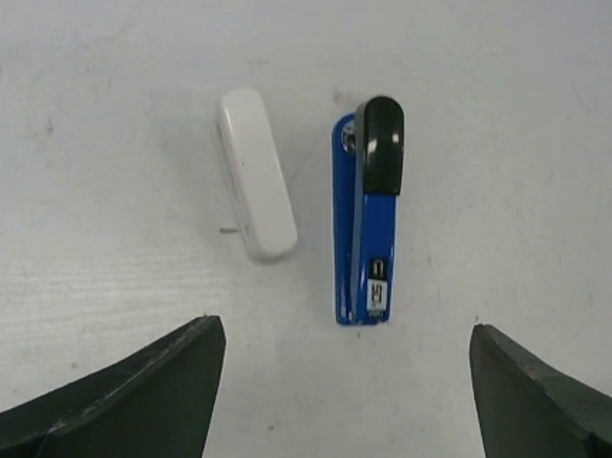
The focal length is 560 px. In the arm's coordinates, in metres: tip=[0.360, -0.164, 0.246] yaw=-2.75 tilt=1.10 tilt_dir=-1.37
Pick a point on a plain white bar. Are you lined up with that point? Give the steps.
Plain white bar: pixel (255, 192)
Going straight down, the gripper lands at: (237, 355)
Offset right in the picture ≈ -0.001 m
Offset up in the picture ≈ 0.095 m
Picture right, in the arm's axes = (cos(yaw), sin(yaw)) = (cos(-2.75), sin(-2.75)) = (-0.924, -0.382)
Picture up, in the arm's axes = (-sin(yaw), cos(yaw)) = (0.382, -0.924)
Move = offset right · picture right + offset up · picture up = -0.001 · (-0.924, -0.382) + 0.095 · (0.382, -0.924) = (0.037, -0.087) m
New position = tip + move = (0.360, -0.164) + (0.037, -0.087) = (0.397, -0.251) m
Length of the move = √(0.037² + (-0.087)²) = 0.095 m
Lined up (within 0.02 m)? 0.095 ≥ 0.02, so no
